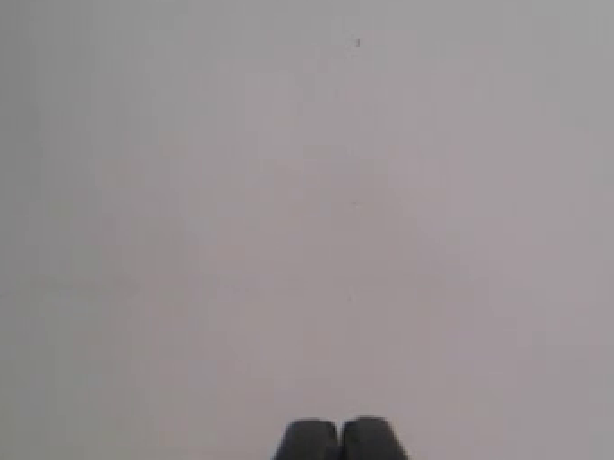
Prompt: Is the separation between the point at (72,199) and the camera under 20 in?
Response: no

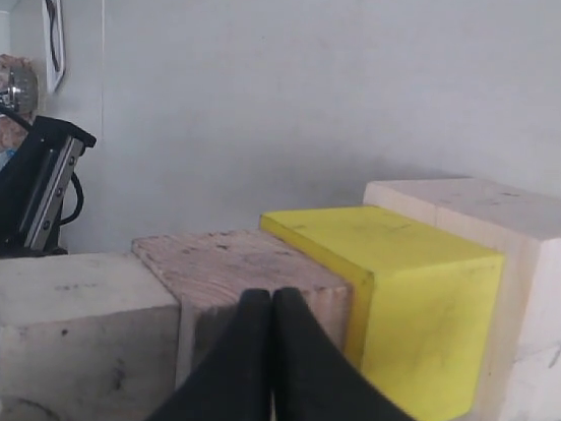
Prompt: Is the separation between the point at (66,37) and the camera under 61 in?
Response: yes

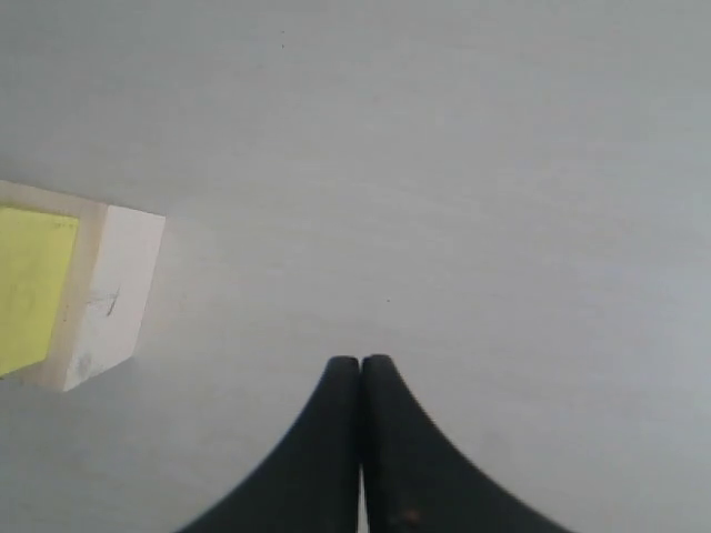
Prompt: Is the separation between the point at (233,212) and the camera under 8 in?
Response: no

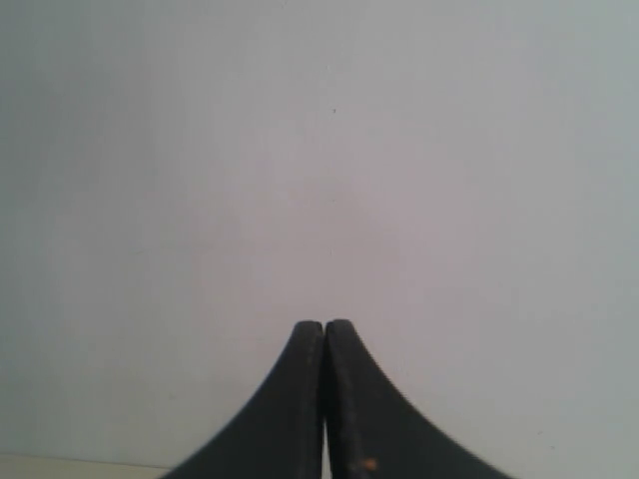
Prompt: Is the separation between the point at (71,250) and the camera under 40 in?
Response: yes

